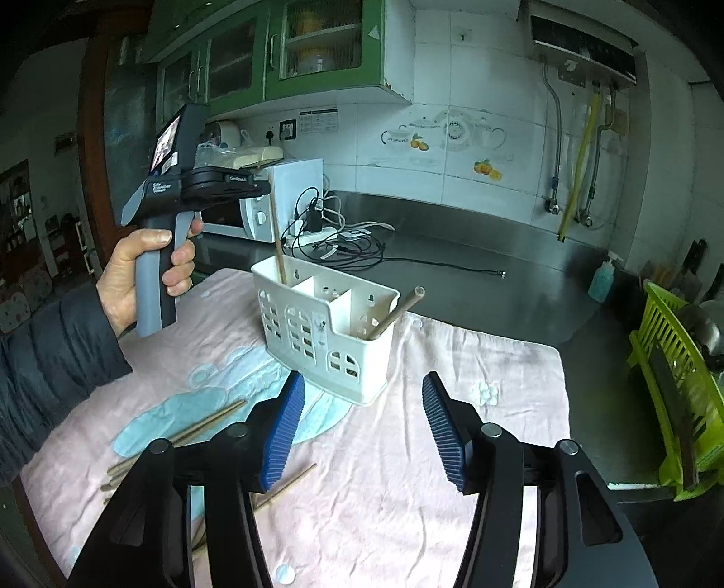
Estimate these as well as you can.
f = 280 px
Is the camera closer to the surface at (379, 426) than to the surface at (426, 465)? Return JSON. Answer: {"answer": false}
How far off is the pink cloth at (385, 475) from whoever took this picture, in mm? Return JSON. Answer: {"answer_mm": 262}
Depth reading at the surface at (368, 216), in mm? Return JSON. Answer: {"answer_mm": 1017}
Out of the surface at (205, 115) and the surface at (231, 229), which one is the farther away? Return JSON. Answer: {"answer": "surface at (231, 229)"}
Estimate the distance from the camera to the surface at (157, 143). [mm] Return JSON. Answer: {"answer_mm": 203}
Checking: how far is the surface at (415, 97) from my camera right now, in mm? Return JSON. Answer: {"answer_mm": 733}
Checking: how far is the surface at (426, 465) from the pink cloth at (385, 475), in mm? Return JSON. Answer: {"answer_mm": 48}
